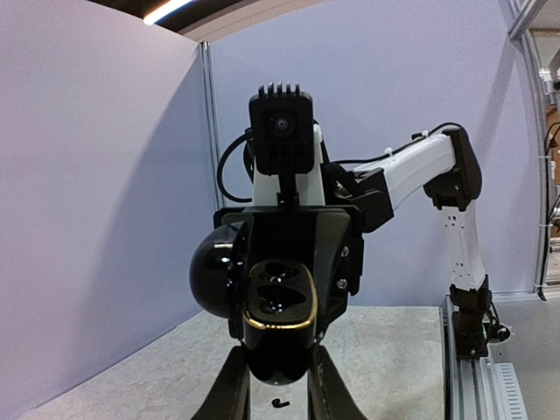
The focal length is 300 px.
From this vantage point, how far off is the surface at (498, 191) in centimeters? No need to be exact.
65
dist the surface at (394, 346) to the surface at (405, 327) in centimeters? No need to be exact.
8
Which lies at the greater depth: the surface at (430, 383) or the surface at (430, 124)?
surface at (430, 124)
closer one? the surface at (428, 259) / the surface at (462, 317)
surface at (462, 317)
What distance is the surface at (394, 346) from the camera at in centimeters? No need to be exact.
58
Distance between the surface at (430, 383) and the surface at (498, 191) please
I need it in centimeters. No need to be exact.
53
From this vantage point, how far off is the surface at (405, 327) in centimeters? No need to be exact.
64
